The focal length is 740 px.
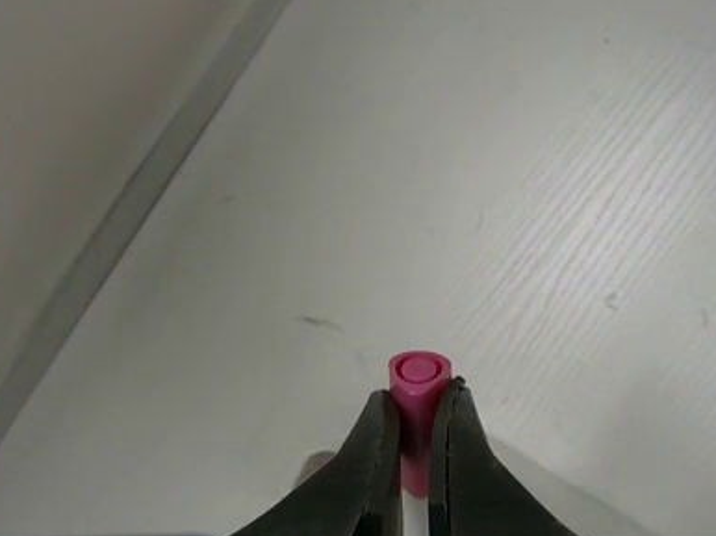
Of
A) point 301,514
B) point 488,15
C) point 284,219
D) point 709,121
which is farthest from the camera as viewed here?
point 284,219

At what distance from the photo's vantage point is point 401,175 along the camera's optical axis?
372 mm

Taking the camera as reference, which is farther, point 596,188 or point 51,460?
point 51,460

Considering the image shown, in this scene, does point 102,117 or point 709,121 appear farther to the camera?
point 102,117

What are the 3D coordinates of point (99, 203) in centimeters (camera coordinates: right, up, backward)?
(-14.7, 3.7, -44.6)

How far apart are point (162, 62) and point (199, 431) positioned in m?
0.20

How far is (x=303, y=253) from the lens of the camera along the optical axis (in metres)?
0.39

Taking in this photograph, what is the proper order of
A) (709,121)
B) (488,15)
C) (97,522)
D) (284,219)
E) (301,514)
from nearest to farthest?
1. (301,514)
2. (709,121)
3. (488,15)
4. (284,219)
5. (97,522)

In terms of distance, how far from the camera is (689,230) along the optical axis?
0.31 meters

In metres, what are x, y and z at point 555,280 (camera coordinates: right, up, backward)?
(0.092, -0.006, -0.336)

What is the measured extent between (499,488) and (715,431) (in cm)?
25.5

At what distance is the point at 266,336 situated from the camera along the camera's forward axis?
393 millimetres

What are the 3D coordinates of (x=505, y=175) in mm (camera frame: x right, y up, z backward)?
(71, 45, -351)

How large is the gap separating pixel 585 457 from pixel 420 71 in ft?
0.68

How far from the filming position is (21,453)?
0.45 meters

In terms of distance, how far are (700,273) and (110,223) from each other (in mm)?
325

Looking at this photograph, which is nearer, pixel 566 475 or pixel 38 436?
pixel 566 475

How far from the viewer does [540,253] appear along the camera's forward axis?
0.34 meters

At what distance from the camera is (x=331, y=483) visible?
9.6cm

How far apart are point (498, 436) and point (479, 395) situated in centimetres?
2.1

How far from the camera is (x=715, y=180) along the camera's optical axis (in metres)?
0.31

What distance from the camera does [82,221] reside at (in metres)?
0.45

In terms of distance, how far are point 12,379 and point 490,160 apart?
0.31 meters
